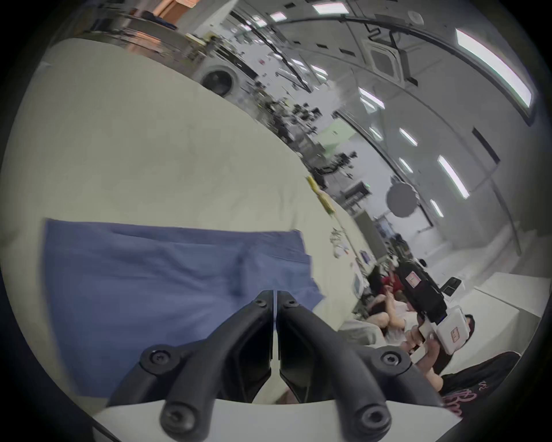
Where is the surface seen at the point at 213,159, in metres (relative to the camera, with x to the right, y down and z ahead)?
(-0.146, -0.143, 0.344)

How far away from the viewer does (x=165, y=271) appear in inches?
5.83

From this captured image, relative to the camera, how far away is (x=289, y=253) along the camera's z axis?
376 mm

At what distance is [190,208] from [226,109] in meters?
0.650

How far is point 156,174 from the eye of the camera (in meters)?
0.203

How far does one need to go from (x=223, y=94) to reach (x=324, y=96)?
615.6 cm

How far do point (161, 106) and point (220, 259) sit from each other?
1.321ft

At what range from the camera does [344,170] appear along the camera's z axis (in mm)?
4437

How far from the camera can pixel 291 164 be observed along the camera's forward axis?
913mm

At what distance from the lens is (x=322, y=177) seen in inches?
169.31

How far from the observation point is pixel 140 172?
18.0 cm

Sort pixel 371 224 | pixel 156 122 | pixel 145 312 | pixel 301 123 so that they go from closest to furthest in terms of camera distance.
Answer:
pixel 145 312
pixel 156 122
pixel 371 224
pixel 301 123

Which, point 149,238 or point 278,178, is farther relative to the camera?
point 278,178

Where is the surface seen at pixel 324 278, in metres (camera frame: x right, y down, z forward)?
(0.147, 0.175, 0.465)

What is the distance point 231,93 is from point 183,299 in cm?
198.6

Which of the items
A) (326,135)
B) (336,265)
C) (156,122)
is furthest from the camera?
(326,135)

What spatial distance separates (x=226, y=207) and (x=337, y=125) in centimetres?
633.1

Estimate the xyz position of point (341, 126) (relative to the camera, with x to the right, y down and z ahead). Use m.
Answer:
(2.341, -3.394, 4.922)

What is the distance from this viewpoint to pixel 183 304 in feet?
0.478

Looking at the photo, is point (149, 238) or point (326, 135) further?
point (326, 135)

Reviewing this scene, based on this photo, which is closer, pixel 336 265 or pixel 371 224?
pixel 336 265

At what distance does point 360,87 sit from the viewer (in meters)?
3.985

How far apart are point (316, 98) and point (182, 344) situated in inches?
309.18
